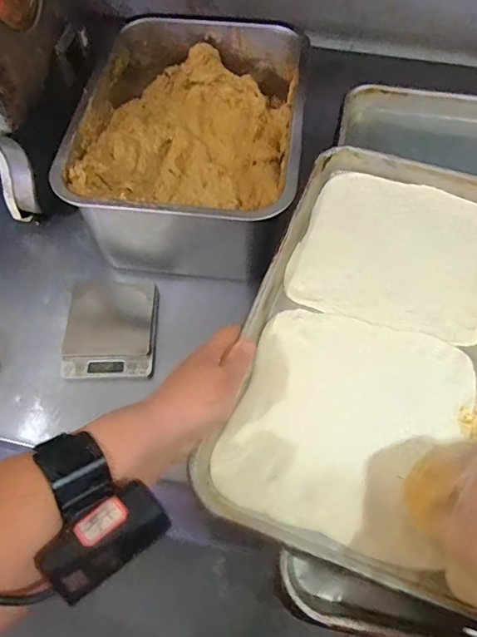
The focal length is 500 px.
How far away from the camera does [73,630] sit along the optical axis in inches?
41.49

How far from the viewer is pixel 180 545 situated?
1.190m

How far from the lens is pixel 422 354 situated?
44.8 centimetres

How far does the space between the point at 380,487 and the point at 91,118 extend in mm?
516

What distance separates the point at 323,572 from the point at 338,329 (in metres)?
0.201

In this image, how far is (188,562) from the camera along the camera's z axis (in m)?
1.172

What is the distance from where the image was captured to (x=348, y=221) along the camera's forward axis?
1.716ft

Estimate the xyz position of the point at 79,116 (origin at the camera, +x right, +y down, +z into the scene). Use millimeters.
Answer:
(-187, -237, 586)

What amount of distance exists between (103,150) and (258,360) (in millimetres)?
339

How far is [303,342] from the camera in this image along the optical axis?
1.477ft

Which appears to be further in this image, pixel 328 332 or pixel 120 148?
pixel 120 148

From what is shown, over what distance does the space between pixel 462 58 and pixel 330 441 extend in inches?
32.50

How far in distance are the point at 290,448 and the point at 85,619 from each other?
93.0 centimetres

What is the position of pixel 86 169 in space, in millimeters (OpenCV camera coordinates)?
(-168, -165, 551)

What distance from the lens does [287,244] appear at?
47.9cm

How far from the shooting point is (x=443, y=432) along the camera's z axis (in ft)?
1.357

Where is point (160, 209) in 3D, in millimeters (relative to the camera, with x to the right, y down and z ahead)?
(-80, -112, 513)

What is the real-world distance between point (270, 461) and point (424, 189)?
336 mm

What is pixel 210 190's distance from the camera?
0.635 metres

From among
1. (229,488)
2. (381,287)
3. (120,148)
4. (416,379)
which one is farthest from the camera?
(120,148)

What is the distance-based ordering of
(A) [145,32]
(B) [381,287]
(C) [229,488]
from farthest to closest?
1. (A) [145,32]
2. (B) [381,287]
3. (C) [229,488]

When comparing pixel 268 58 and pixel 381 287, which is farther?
pixel 268 58

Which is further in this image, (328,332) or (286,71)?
(286,71)
